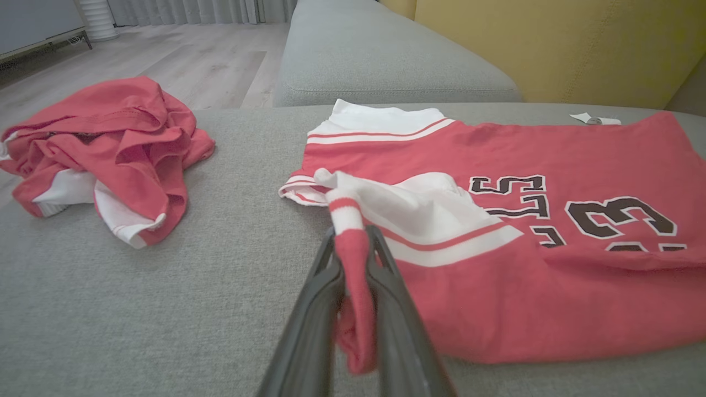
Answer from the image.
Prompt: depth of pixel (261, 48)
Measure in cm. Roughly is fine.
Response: roughly 211 cm

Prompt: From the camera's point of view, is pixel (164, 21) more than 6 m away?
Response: nope

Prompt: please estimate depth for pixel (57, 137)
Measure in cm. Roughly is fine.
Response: roughly 20 cm

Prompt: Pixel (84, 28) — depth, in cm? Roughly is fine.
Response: roughly 201 cm

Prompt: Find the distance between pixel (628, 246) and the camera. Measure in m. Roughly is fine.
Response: roughly 0.18 m

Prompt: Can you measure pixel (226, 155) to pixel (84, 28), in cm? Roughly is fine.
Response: roughly 304 cm

